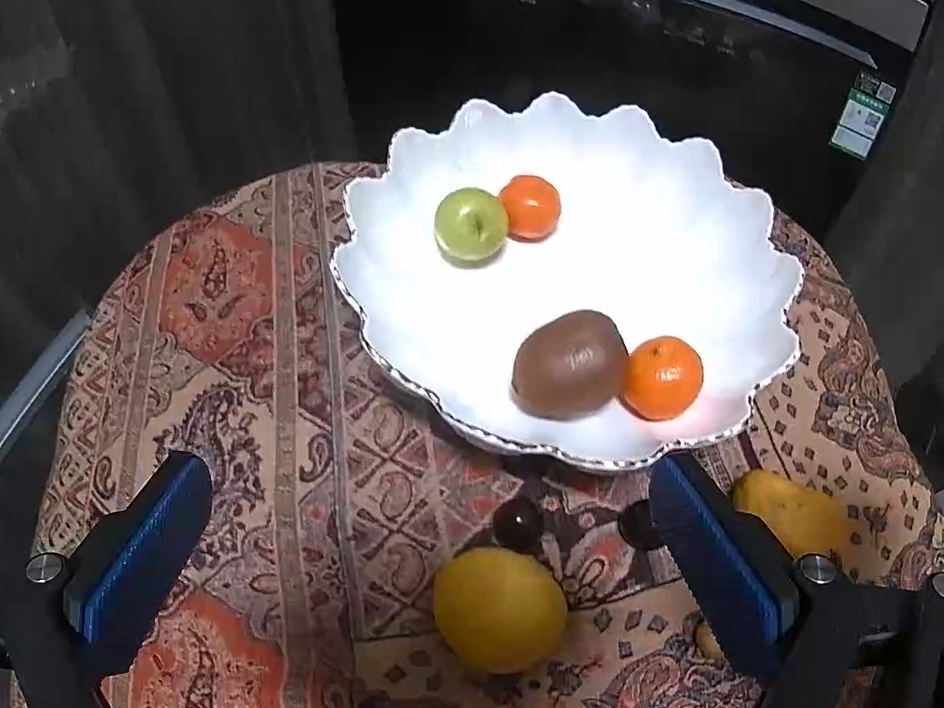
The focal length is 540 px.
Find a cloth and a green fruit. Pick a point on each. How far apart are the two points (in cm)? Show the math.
Cloth: pixel (294, 697), depth ≈ 20.7 cm
Green fruit: pixel (472, 225), depth ≈ 34.3 cm
Gap in the image plane ≈ 26.2 cm
Depth gap = 34.3 - 20.7 = 13.6 cm
Distance = √(gap in the image plane² + depth gap²) = √(26.2² + 13.6²) = 29.5 cm
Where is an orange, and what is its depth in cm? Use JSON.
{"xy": [662, 371], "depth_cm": 26.7}
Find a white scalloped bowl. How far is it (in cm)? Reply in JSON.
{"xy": [656, 244], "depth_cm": 36.7}
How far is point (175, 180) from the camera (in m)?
0.50
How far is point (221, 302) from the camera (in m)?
0.37
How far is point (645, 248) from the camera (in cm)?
36.9
